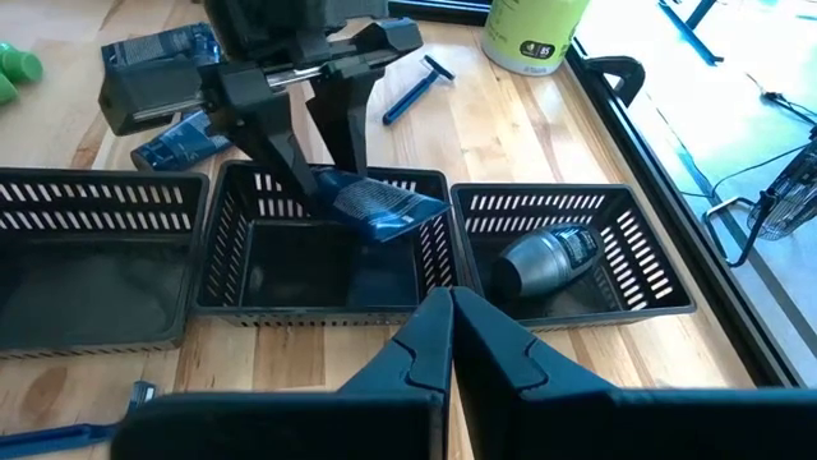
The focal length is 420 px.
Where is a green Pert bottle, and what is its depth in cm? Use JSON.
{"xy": [529, 31], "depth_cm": 45.7}
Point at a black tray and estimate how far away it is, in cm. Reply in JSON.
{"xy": [100, 229], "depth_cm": 27.6}
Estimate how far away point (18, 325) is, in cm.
24.1
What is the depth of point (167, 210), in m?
0.275
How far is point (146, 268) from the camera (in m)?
0.274
